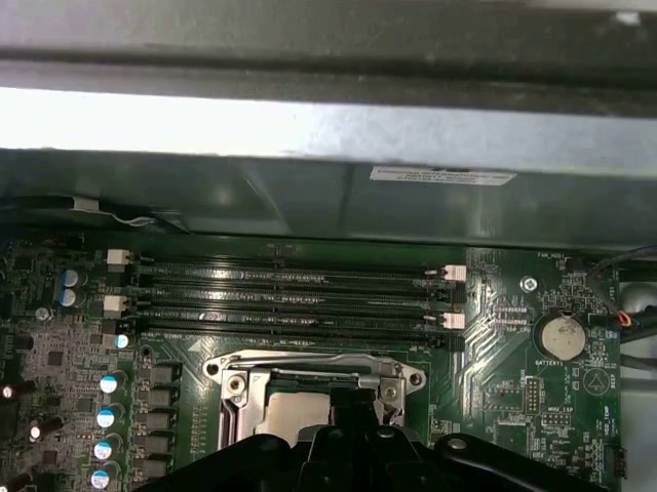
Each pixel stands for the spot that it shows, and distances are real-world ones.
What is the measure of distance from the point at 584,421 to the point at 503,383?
41 millimetres

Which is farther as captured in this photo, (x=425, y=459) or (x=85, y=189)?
(x=85, y=189)

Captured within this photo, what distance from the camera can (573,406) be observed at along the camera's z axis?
7.37 inches

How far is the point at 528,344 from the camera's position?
18.9 centimetres

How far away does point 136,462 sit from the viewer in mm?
185

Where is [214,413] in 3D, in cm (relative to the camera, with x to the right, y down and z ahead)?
(-5.2, 7.5, 18.7)

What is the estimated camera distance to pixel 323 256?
0.630ft

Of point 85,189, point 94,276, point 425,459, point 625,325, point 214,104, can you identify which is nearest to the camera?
point 214,104

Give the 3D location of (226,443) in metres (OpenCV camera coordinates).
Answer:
(-0.045, 0.087, 0.183)

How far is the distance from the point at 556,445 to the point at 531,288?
0.073 m

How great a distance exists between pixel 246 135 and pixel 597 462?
0.223 m

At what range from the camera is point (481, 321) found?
0.625 feet

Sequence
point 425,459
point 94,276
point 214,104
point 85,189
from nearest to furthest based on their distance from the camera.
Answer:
point 214,104, point 425,459, point 85,189, point 94,276

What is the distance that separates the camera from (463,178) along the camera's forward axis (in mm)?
89

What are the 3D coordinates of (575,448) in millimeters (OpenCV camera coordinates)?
(115, 91, 186)

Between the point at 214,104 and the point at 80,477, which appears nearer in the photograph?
the point at 214,104

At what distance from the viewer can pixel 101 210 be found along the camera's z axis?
0.515ft

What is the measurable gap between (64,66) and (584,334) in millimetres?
211

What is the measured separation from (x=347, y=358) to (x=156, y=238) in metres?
0.106

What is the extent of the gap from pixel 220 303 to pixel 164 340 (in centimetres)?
3.2

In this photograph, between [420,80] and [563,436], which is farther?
[563,436]

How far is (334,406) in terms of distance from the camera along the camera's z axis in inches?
5.53

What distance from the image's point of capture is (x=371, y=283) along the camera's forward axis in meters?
0.190
